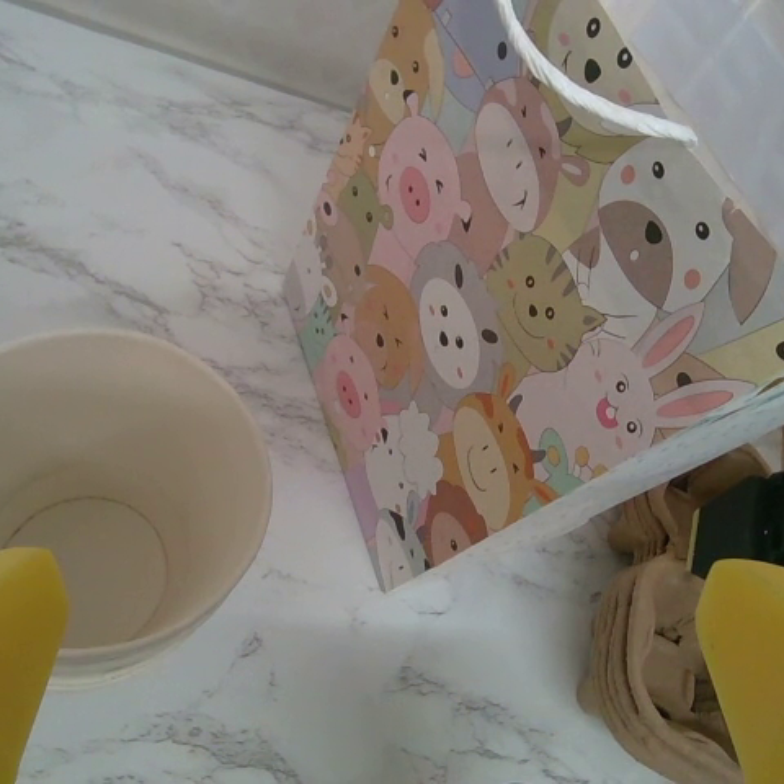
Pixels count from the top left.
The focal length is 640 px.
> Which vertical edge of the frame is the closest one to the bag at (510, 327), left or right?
Right
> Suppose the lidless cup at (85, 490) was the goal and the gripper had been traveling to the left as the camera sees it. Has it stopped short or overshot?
Stopped short
